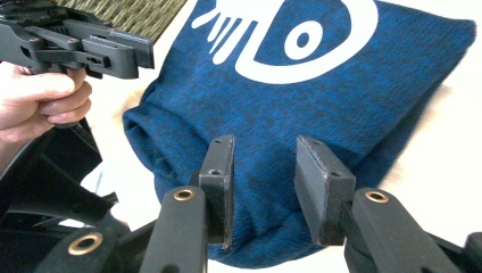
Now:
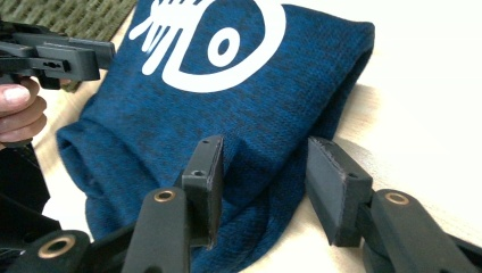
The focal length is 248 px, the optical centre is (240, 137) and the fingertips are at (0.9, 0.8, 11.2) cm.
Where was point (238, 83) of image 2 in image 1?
[317, 76]
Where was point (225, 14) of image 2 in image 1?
[306, 8]
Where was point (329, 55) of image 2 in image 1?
[428, 51]
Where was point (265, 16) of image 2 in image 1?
[351, 11]
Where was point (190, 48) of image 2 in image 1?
[266, 40]
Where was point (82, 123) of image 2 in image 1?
[146, 107]
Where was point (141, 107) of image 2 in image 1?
[211, 94]
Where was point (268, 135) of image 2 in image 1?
[354, 128]
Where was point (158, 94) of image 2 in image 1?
[230, 83]
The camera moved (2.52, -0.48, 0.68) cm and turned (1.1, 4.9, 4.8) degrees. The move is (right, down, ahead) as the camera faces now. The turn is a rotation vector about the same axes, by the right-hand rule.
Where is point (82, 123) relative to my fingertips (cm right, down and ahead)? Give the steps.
In image 1: (146, 107)
Lens distortion: small
With the camera's turn undone = (146, 107) rotated by (-1.1, -4.9, -4.8) degrees = (119, 120)
Shift in x = 119 - 82 = 37 px
Pixels from centre = 119 - 240 = -121 px
Depth = (focal length * move right - pixels from centre * move ahead) / shift = (248 * 2.52 - (-121) * 0.68) / 37 = (624.96 - (-82.28)) / 37 = 707.24 / 37 = 19.1 cm
Right of the camera = (x - centre x) * depth / focal length = (82 - 240) * 19.1 / 248 = -12.2 cm
Down from the camera = (y - centre y) * depth / focal length = (123 - 137) * 19.1 / 248 = -1.1 cm
From the fingertips = (right, down, depth) - fingertips = (-12.2, -1.1, 19.1) - (0.9, 0.8, 11.2) = (-13.1, -1.9, 7.9) cm
Between the fingers? no
